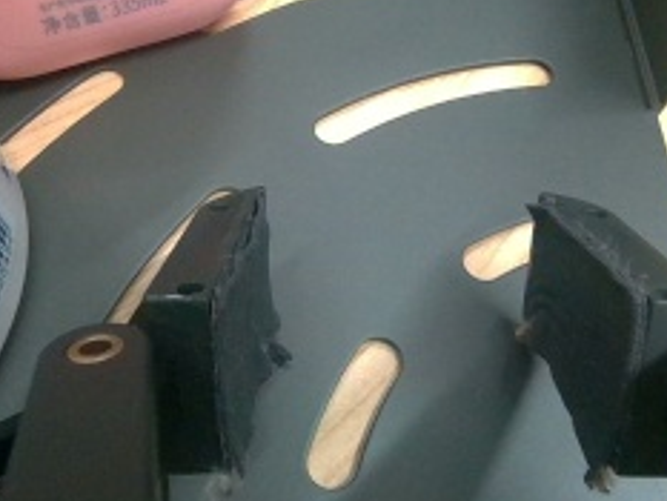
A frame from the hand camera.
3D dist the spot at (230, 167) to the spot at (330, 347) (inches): 1.6
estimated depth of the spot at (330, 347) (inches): 4.2
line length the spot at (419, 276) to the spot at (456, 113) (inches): 1.6
